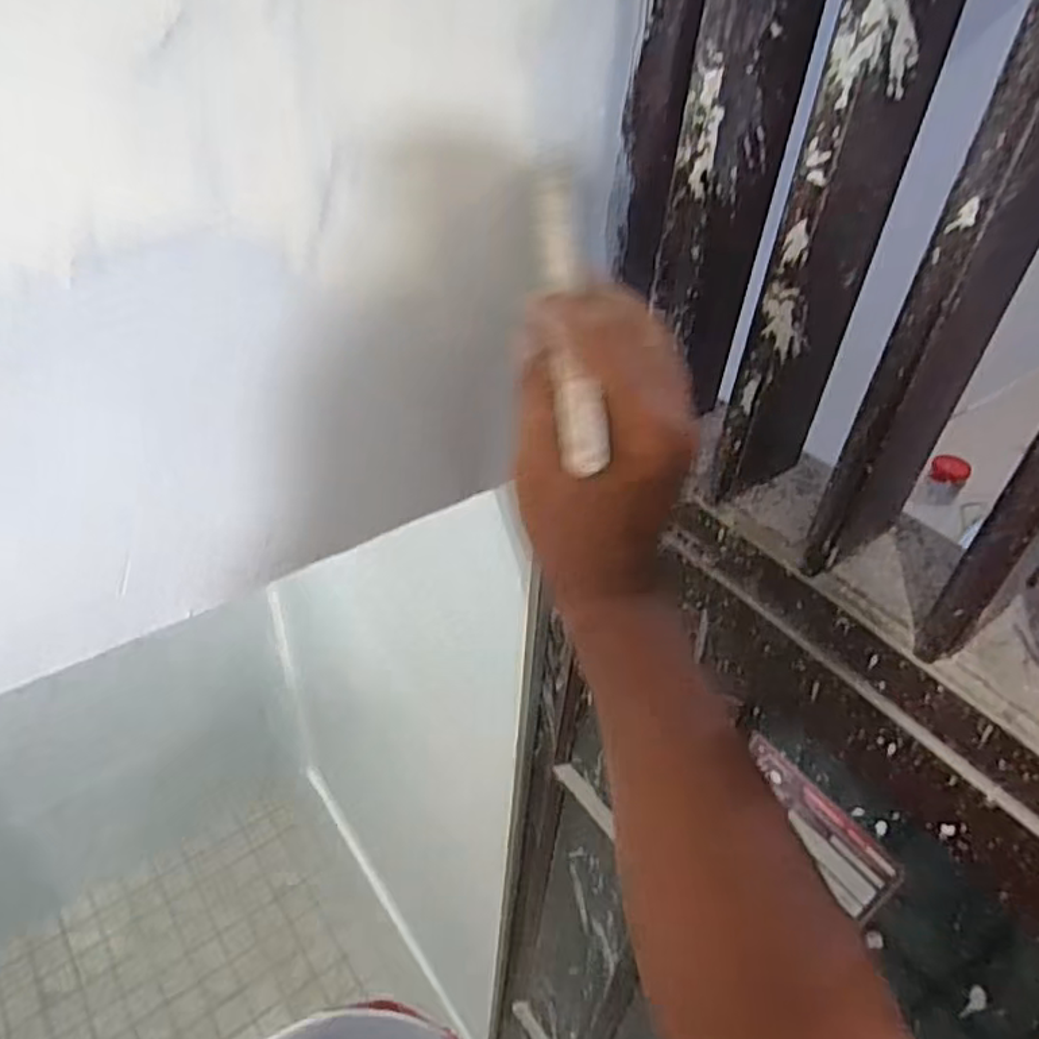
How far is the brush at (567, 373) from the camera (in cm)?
35.7
